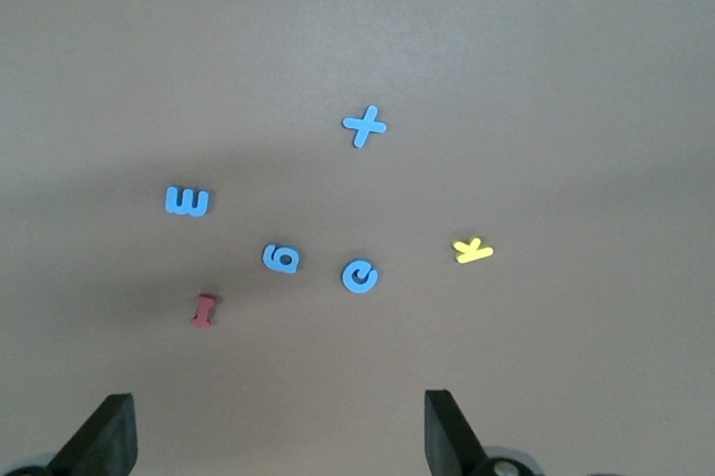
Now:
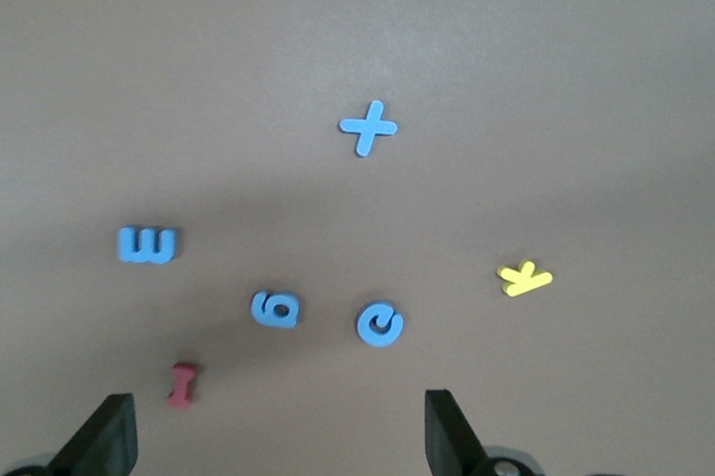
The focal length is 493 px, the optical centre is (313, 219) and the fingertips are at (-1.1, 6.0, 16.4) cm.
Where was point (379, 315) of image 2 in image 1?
[360, 269]
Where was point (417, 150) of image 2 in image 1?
[400, 146]
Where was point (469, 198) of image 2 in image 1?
[436, 186]
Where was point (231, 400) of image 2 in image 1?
[241, 326]
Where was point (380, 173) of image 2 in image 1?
[370, 161]
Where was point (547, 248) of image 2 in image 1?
[492, 228]
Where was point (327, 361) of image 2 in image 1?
[317, 301]
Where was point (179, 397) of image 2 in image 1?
[201, 320]
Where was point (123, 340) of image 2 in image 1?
[162, 273]
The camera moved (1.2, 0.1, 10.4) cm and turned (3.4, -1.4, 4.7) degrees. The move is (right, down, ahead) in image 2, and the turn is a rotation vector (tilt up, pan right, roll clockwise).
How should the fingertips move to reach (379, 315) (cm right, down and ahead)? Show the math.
Match in image 1: (360, 269)
Lens distortion: small
With the camera's turn undone = (360, 269) rotated by (-3.4, 1.4, -4.7) degrees = (378, 294)
Shift in y = 294 - 315 = -21 px
Pixels from centre = 294 - 219 = 75 px
Depth = (focal length · move down - pixels from centre · move ahead) / shift = (493 · 0.1 - 75 · 10.4) / (-21) = (49.3 - 780) / (-21) = -730.7 / (-21) = 34.8 cm
Right of the camera = (x - centre x) · depth / focal length = (379 - 313) · 34.8 / 493 = 4.7 cm
Down from the camera = (y - centre y) · depth / focal length = (315 - 219) · 34.8 / 493 = 6.8 cm
From the fingertips = (right, down, depth) - fingertips = (4.7, 6.8, 34.8) - (-1.1, 6.0, 16.4) = (5.8, 0.8, 18.4) cm
Between the fingers? no
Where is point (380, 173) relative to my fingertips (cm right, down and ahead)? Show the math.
Match in image 1: (370, 161)
Lens distortion: small
With the camera's turn undone = (370, 161) rotated by (-3.4, 1.4, -4.7) degrees = (378, 185)
Shift in y = 185 - 173 = 12 px
Pixels from centre = 185 - 219 = -34 px
Depth = (focal length · move down - pixels from centre · move ahead) / shift = (493 · 0.1 - (-34) · 10.4) / 12 = (49.3 - (-353.6)) / 12 = 402.9 / 12 = 33.6 cm
Right of the camera = (x - centre x) · depth / focal length = (380 - 313) · 33.6 / 493 = 4.6 cm
Down from the camera = (y - centre y) · depth / focal length = (173 - 219) · 33.6 / 493 = -3.1 cm
From the fingertips = (right, down, depth) - fingertips = (4.6, -3.1, 33.6) - (-1.1, 6.0, 16.4) = (5.7, -9.1, 17.2) cm
Between the fingers? no
